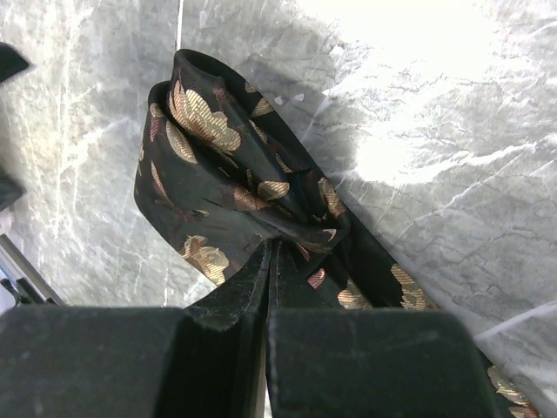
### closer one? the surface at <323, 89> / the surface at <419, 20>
the surface at <419, 20>

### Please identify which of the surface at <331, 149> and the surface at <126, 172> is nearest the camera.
the surface at <331, 149>

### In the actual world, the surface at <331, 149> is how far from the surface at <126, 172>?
approximately 17.1 centimetres

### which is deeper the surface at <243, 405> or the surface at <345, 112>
the surface at <345, 112>

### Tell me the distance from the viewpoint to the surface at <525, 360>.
approximately 12.2 centimetres

